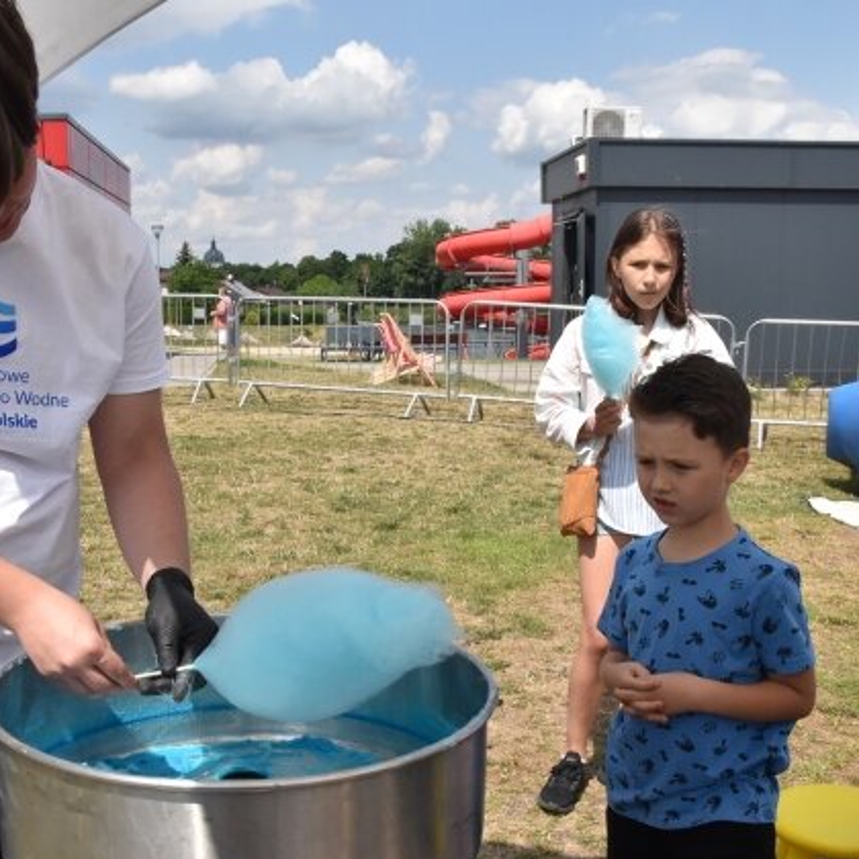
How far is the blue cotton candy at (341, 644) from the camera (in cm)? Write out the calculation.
Opposite edges: (222, 698), (426, 585)
True size ≈ 25.9 cm
Apparent size = sqrt((426 - 222)^2 + (698 - 585)^2) = 233 px
Focal length ≈ 1190 px
Distance from the camera = focal length * true size / apparent size = 1190 * 25.9 / 233 = 132.3 cm
